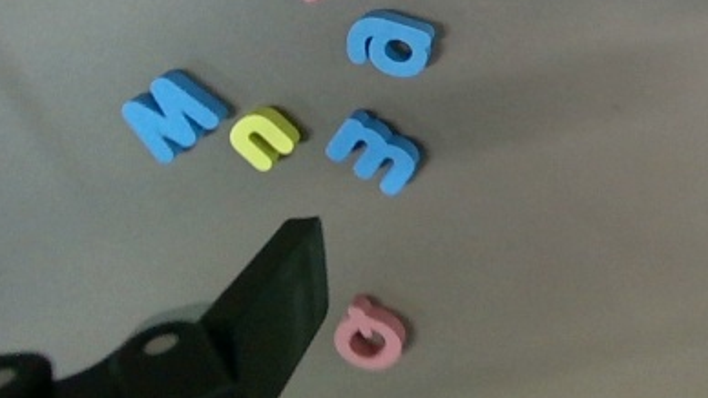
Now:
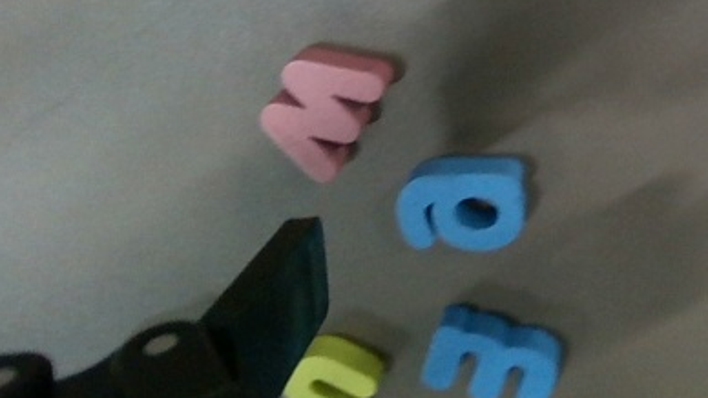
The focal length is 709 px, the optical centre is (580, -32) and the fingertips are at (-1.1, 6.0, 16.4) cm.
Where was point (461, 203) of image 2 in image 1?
[390, 41]
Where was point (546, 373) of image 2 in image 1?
[408, 168]
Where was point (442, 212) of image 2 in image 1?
[376, 44]
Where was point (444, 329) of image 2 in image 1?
[351, 121]
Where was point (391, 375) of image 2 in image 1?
[307, 143]
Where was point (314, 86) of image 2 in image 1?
out of view
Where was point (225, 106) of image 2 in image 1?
out of view
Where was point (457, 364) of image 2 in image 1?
[352, 146]
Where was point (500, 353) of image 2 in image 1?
[382, 147]
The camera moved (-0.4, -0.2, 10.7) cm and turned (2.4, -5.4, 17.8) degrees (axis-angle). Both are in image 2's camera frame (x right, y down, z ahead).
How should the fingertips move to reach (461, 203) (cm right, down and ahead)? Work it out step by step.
Same point in image 1: (390, 41)
Lens distortion: small
Without the rotation = (390, 41) rotated by (-2.4, 5.4, -17.8) degrees = (493, 113)
Disparity in y = 113 - 203 = -90 px
Pixels from centre = 113 - (-32) = 145 px
Depth = (focal length · move down - pixels from centre · move ahead) / disparity = (709 · (-0.2) - 145 · 10.7) / (-90) = (-141.8 - 1551.5) / (-90) = -1693.3 / (-90) = 18.8 cm
Right of the camera = (x - centre x) · depth / focal length = (461 - 580) · 18.8 / 709 = -3.2 cm
Down from the camera = (y - centre y) · depth / focal length = (203 - (-32)) · 18.8 / 709 = 6.2 cm
Offset = (right, down, depth) - fingertips = (-3.2, 6.2, 18.8) - (-1.1, 6.0, 16.4) = (-2.1, 0.2, 2.4) cm
Between the fingers? no
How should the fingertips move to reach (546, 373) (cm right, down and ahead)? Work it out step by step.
Same point in image 1: (408, 168)
Lens distortion: small
Without the rotation = (408, 168) rotated by (-2.4, 5.4, -17.8) degrees = (548, 230)
Disparity in y = 230 - 373 = -143 px
Pixels from centre = 230 - (-32) = 262 px
Depth = (focal length · move down - pixels from centre · move ahead) / disparity = (709 · (-0.2) - 262 · 10.7) / (-143) = (-141.8 - 2803.4) / (-143) = -2945.2 / (-143) = 20.6 cm
Right of the camera = (x - centre x) · depth / focal length = (546 - 580) · 20.6 / 709 = -1.0 cm
Down from the camera = (y - centre y) · depth / focal length = (373 - (-32)) · 20.6 / 709 = 11.8 cm
Offset = (right, down, depth) - fingertips = (-1.0, 11.8, 20.6) - (-1.1, 6.0, 16.4) = (0.1, 5.8, 4.2) cm
Between the fingers? no
